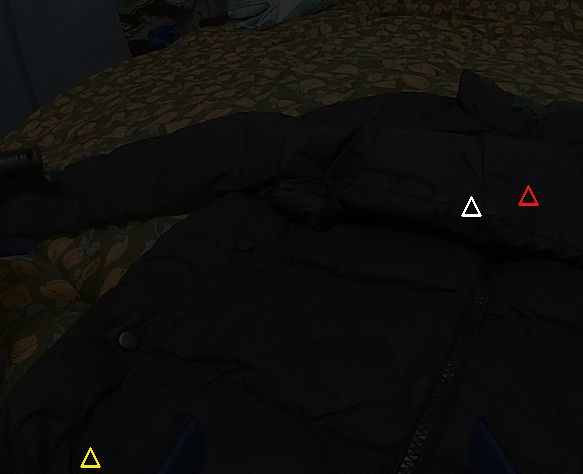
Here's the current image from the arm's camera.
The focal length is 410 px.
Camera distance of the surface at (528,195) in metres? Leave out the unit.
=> 0.265
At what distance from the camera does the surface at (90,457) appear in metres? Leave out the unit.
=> 0.180
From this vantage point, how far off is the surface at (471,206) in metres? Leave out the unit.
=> 0.272
